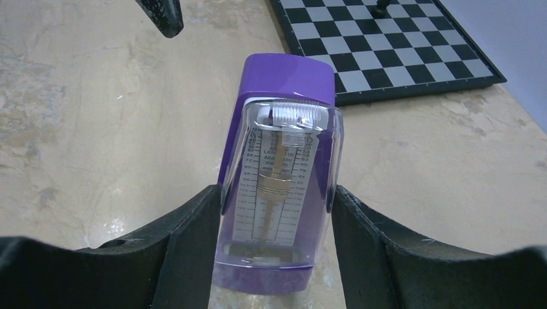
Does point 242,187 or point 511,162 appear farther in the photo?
point 511,162

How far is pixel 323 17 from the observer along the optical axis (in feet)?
1.43

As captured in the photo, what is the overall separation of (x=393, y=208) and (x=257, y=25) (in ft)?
1.10

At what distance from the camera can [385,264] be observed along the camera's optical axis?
2.78 inches

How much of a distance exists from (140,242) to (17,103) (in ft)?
1.19

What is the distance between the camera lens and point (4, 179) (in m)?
0.27

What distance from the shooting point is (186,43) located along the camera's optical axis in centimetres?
39.8

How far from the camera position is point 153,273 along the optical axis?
0.06 metres

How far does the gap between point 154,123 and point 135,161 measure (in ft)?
0.17

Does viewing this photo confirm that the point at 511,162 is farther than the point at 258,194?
Yes

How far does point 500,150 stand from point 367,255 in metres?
0.41

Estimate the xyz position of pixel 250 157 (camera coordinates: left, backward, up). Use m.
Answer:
(0.011, -0.112, 0.000)

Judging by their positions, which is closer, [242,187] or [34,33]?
[242,187]

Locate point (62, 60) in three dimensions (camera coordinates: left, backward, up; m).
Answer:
(0.276, -0.353, 0.125)

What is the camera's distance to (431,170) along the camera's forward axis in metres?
0.34

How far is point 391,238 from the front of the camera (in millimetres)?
78

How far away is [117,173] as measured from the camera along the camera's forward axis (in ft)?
0.95
